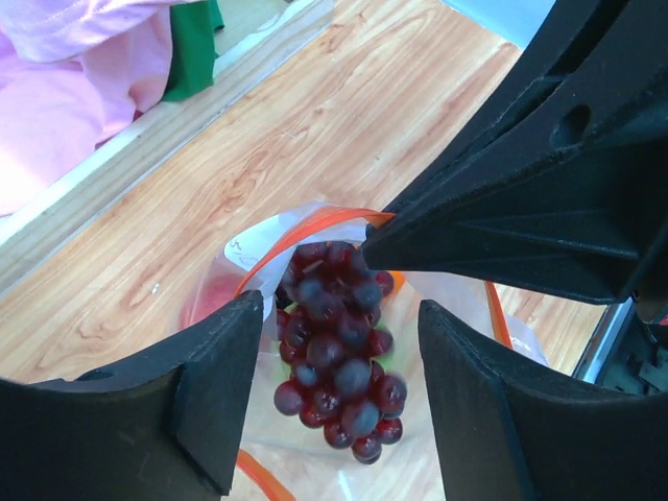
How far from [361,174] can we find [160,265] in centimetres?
22.2

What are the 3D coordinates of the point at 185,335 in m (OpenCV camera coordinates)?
(-0.038, 0.020, 0.100)

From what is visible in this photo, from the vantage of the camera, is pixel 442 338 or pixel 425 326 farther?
pixel 425 326

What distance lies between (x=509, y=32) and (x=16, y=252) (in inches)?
24.51

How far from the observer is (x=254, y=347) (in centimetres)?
13.8

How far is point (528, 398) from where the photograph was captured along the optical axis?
62mm

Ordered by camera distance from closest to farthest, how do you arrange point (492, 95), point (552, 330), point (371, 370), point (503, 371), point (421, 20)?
point (503, 371) → point (492, 95) → point (371, 370) → point (552, 330) → point (421, 20)

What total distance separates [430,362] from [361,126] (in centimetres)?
38.1

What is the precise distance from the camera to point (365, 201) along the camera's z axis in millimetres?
427

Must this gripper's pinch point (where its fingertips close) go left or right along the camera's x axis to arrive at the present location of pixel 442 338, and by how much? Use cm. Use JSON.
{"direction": "right", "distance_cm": 2.9}

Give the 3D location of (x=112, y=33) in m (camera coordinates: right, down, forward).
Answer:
(-0.128, -0.123, 0.225)

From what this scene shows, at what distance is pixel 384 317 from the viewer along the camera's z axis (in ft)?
1.252

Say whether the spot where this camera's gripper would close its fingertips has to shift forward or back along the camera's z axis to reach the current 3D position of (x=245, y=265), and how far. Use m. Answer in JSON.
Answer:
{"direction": "forward", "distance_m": 0.041}

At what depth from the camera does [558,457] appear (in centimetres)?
5.6

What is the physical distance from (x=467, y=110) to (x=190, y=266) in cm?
36.1

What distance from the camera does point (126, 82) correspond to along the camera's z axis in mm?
316

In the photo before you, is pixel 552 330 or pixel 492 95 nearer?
pixel 492 95

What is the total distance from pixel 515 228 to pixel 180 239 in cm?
34.6

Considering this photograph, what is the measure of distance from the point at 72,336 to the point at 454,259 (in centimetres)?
35.5

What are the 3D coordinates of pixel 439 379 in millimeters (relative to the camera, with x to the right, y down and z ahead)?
(28, 35, 114)

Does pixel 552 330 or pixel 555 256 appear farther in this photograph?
pixel 552 330

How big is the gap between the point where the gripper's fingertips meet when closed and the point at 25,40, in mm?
229

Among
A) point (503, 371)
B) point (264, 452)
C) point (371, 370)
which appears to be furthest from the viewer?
point (264, 452)

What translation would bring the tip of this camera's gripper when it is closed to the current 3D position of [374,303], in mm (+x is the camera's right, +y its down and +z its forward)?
(22, 12, 104)

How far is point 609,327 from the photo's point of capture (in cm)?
39.5

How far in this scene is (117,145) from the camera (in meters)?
0.366

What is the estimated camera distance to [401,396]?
252 mm
